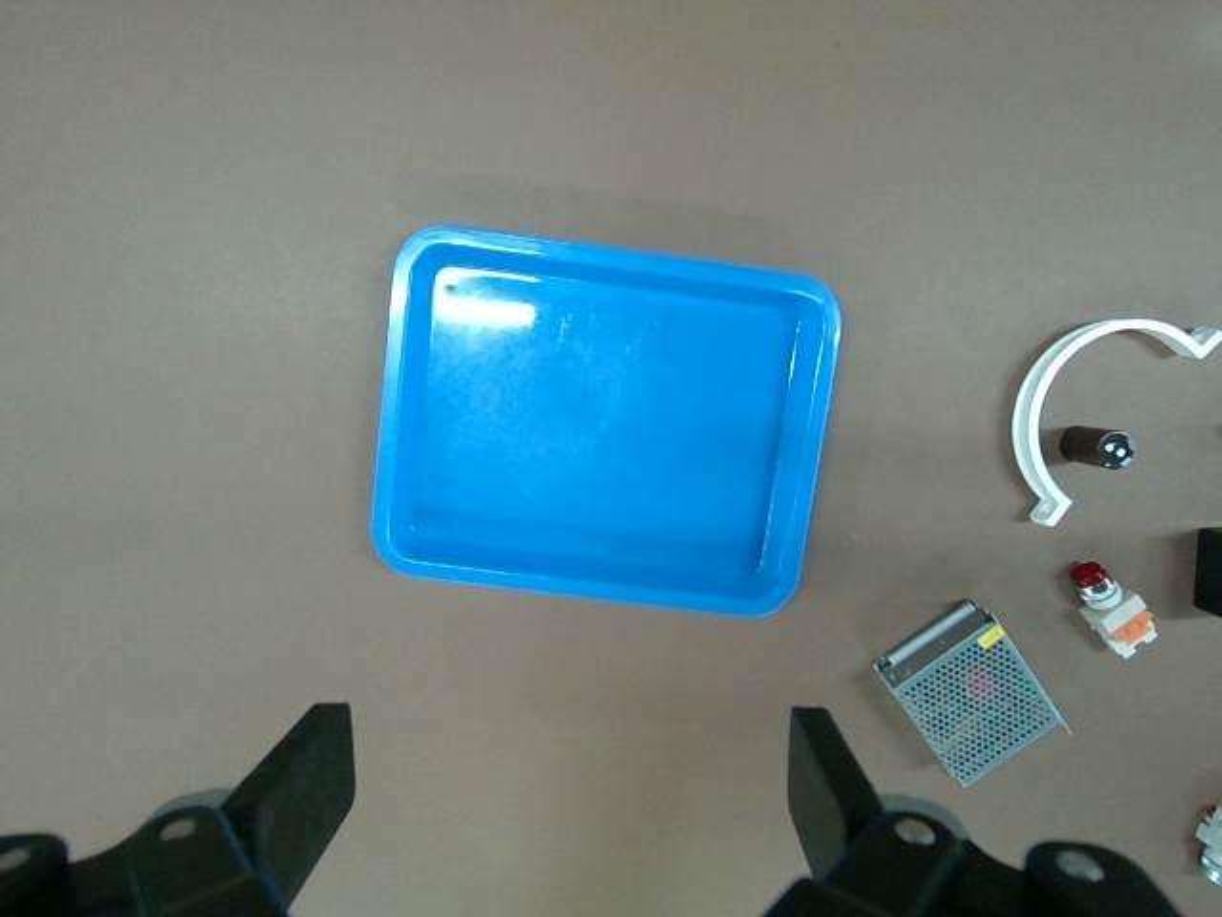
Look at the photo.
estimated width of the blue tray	335 mm.
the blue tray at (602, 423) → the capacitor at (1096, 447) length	376 mm.
